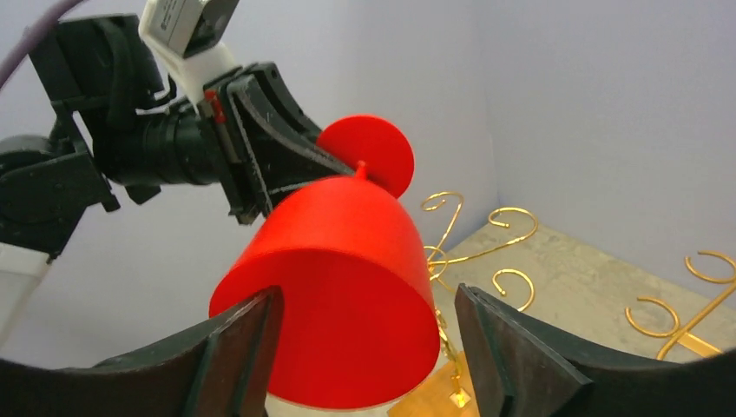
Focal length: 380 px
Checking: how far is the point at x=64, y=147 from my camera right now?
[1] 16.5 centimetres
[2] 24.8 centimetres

2

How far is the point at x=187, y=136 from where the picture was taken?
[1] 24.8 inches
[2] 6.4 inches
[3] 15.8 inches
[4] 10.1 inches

4

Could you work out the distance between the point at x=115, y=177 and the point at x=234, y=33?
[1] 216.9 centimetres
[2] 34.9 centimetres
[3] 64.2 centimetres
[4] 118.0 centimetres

2

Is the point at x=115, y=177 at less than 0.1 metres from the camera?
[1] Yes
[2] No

2

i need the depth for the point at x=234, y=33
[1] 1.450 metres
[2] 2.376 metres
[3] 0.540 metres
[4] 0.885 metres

3

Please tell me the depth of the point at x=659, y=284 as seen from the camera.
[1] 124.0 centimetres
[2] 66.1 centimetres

2

